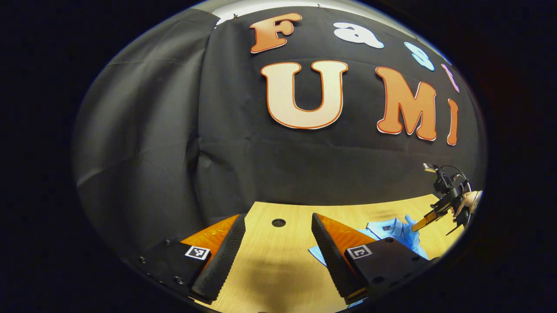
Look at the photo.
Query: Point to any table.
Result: (278, 260)
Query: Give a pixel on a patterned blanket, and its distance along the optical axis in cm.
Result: I can't find the patterned blanket in this picture.
